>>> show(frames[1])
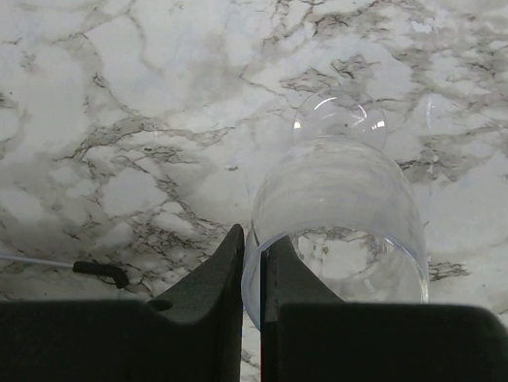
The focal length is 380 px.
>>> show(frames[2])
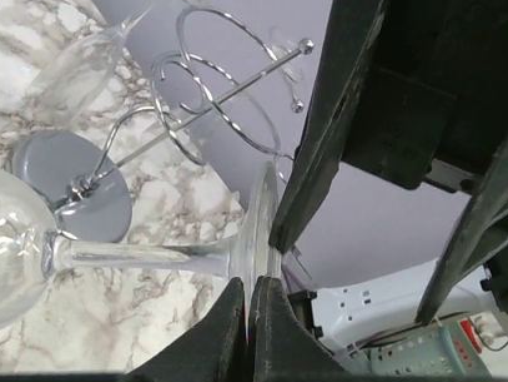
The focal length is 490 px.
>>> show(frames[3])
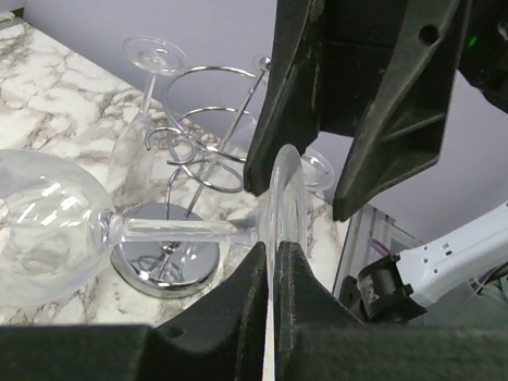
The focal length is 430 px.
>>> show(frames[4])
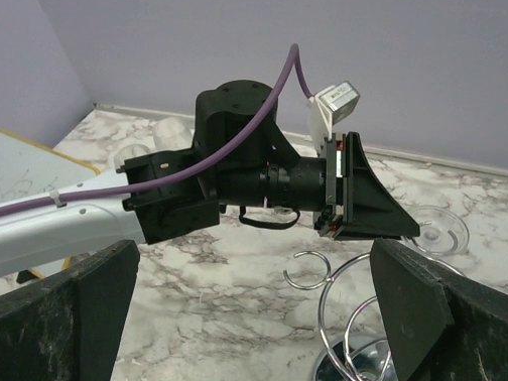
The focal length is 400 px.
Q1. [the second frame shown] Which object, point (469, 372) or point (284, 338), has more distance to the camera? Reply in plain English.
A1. That would be point (469, 372).

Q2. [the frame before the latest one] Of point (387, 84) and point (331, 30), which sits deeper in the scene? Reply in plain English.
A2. Point (331, 30) is farther.

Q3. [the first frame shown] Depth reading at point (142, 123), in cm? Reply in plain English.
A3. Approximately 31.5 cm.

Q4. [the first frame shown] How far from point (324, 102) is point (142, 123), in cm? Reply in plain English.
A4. Best guess: 14.8 cm.

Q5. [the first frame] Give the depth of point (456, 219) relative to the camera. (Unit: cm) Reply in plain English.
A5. Looks like 29.8 cm.

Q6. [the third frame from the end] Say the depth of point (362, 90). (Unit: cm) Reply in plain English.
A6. 20.8 cm or so.

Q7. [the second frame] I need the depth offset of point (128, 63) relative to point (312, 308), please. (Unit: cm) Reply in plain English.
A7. About 17.7 cm further away.

